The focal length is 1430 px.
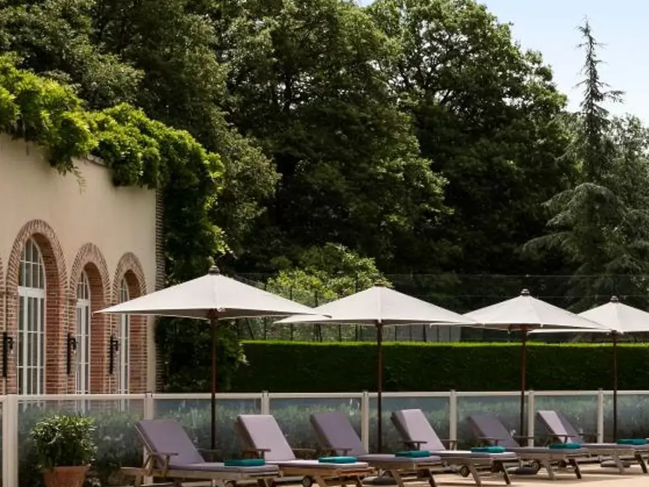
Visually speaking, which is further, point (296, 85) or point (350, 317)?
point (296, 85)

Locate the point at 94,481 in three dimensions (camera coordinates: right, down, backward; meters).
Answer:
(-2.48, 2.61, -16.08)

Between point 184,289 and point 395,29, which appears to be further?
point 395,29

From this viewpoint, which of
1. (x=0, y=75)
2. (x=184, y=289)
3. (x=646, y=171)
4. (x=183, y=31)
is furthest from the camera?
(x=646, y=171)

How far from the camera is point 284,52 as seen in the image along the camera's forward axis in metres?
44.6

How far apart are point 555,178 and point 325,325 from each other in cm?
2258

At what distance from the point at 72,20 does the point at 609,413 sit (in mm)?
15590

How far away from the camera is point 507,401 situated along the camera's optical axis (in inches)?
805

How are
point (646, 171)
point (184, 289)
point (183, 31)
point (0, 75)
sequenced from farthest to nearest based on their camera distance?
1. point (646, 171)
2. point (183, 31)
3. point (0, 75)
4. point (184, 289)

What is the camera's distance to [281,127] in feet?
145

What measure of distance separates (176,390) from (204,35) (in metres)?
14.8

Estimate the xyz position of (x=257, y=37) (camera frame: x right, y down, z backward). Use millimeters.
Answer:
(-1848, -5917, -42649)

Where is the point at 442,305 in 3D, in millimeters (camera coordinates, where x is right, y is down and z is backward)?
(3064, 1603, -37381)

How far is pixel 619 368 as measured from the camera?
2844 cm

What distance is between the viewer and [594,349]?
1104 inches

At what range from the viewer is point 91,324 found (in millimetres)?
23725

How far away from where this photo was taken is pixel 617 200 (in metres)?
43.2

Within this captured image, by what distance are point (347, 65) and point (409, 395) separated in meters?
26.5

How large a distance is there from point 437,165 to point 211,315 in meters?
32.8

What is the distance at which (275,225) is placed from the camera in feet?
146

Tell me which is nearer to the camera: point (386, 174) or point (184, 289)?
point (184, 289)

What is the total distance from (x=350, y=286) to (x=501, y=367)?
7.13 metres

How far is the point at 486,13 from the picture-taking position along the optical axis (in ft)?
165
